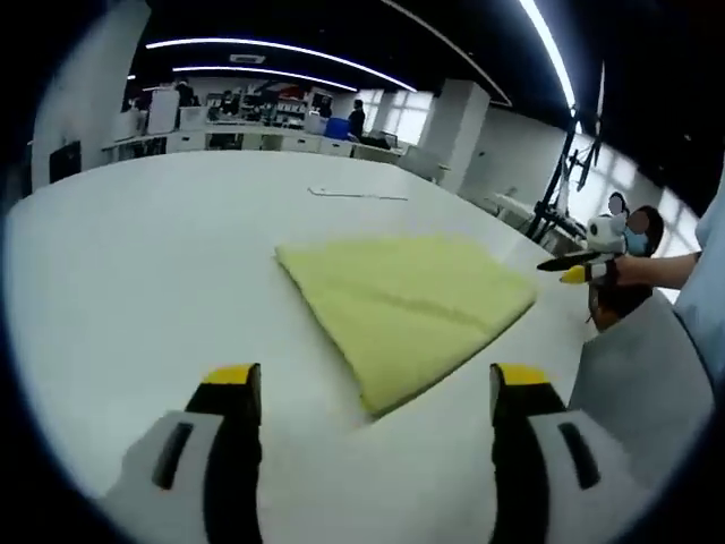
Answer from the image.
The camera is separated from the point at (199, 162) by 55.7cm.
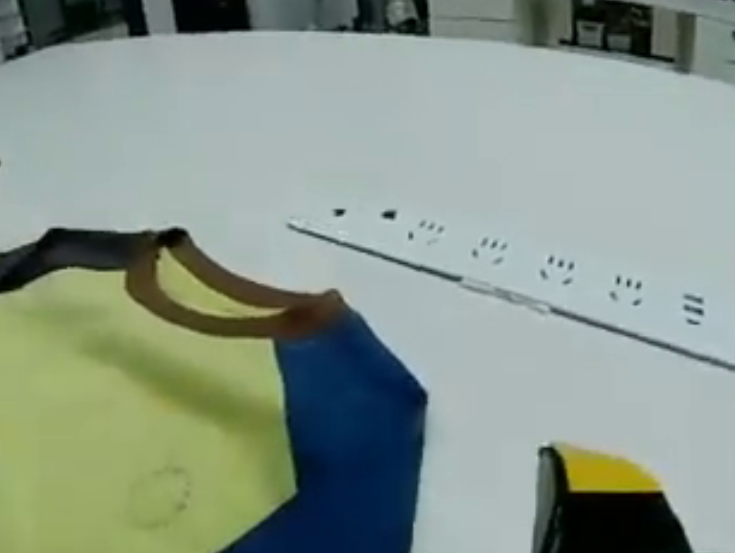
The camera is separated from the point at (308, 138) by 44.9cm.
